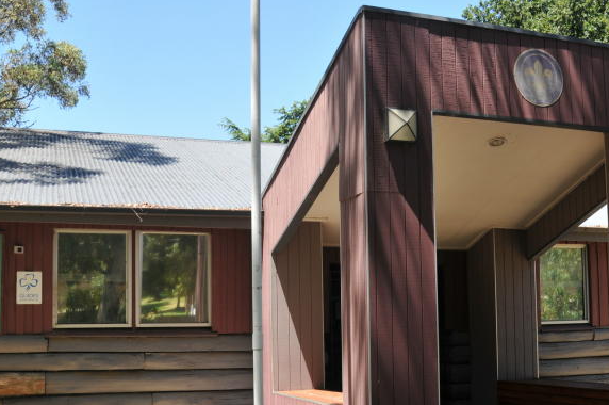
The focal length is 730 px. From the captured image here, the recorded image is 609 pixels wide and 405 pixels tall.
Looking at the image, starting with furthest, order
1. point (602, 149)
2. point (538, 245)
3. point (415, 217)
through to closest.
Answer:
point (538, 245), point (602, 149), point (415, 217)

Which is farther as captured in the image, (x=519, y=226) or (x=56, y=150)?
(x=56, y=150)

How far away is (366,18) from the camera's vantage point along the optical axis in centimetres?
633

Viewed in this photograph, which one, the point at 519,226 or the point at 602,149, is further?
the point at 519,226

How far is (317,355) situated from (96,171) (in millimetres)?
4429

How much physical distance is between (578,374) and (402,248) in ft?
20.6

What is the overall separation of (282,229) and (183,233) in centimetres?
172

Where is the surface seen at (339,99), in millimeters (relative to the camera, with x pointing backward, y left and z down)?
(-6856, -326, -944)

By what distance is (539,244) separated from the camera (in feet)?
30.9

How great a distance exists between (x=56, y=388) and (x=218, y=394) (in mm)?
1928

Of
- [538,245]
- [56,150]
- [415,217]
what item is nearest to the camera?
[415,217]

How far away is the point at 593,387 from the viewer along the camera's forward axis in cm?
778

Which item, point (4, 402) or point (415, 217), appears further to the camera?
point (4, 402)

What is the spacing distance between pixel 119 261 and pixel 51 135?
505cm

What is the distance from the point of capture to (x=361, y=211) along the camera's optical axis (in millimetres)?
6173

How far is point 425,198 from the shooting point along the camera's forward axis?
6.31 m

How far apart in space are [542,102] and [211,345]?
508 centimetres

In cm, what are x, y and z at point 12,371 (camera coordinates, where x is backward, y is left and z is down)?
(-872, 342, 199)

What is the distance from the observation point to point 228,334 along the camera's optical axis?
9467 millimetres

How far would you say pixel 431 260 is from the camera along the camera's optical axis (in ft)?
20.5

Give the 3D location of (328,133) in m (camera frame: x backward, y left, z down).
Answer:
(-7.15, -0.24, -0.66)

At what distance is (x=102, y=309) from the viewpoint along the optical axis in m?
9.29

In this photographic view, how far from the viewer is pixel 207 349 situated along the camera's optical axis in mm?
9337
